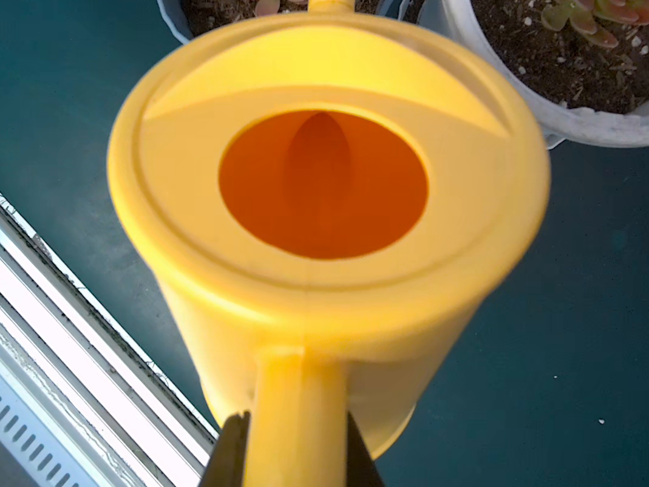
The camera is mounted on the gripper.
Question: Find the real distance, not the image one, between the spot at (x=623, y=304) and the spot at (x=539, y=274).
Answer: 67 mm

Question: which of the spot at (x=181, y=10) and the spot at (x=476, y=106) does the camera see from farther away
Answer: the spot at (x=181, y=10)

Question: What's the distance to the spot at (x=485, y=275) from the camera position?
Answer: 73 mm

